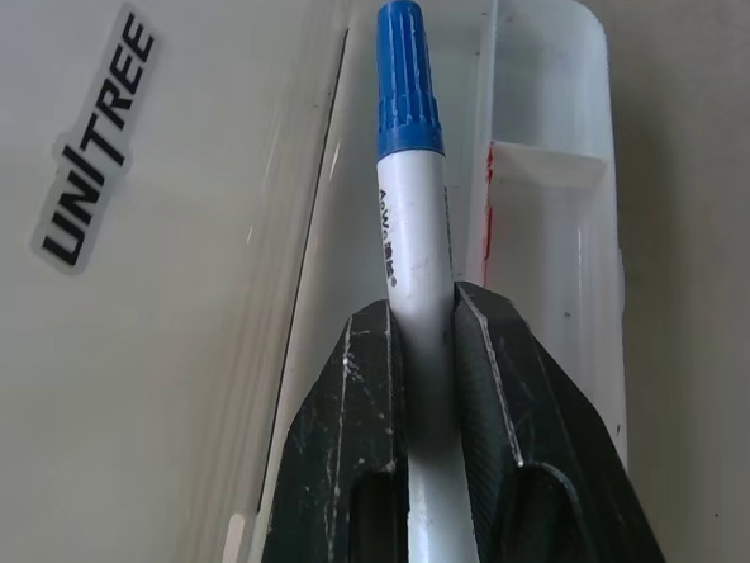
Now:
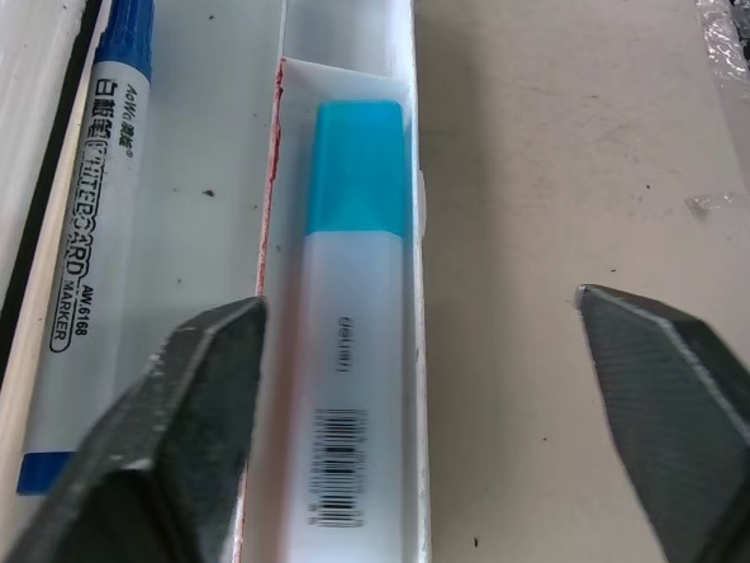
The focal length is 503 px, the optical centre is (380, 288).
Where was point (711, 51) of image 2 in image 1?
out of view
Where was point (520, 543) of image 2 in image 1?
out of view
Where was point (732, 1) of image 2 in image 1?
out of view
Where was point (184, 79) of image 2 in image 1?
hidden
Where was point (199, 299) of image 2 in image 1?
hidden
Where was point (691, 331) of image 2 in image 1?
on the gripper
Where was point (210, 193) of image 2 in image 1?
hidden
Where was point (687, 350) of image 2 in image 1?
on the gripper
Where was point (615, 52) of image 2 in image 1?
out of view
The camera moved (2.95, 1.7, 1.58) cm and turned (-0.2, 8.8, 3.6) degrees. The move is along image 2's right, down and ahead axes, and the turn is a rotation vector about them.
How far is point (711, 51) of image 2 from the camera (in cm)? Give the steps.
Match in image 1: out of view, so can't triangulate
Depth by eye ≈ 20.1 cm
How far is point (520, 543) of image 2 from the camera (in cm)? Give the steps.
Match in image 1: out of view, so can't triangulate
Depth by eye ≈ 11.3 cm
